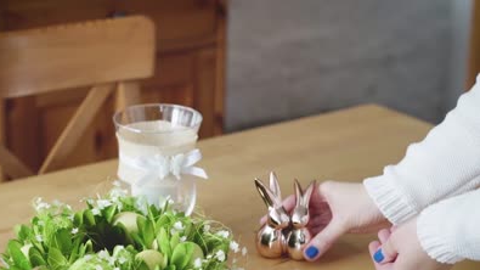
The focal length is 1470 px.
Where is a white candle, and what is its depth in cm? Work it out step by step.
Position in the image: (150, 147)
Edge pixels: (141, 193), (163, 121)
Span in pixels = √((163 - 141)² + (193 - 121)²) = 75 px
True span ≈ 10.4 cm
Distance = focal length × true span / span in pixels = 1470 × 10.4 / 75 = 203.8 cm
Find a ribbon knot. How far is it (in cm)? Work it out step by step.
Position in the image: (167, 166)
Edge pixels: (123, 162), (203, 169)
Span in pixels = √((203 - 123)² + (169 - 162)²) = 80 px
True span ≈ 10.8 cm
Distance = focal length × true span / span in pixels = 1470 × 10.8 / 80 = 198.5 cm
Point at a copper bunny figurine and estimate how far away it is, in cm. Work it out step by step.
Position in the image: (282, 221)
Edge pixels: (275, 174), (282, 256)
Span in pixels = √((282 - 275)² + (256 - 174)²) = 82 px
True span ≈ 10.8 cm
Distance = focal length × true span / span in pixels = 1470 × 10.8 / 82 = 193.6 cm
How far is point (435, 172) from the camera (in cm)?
198.6
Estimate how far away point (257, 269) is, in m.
1.922
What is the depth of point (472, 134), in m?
1.991
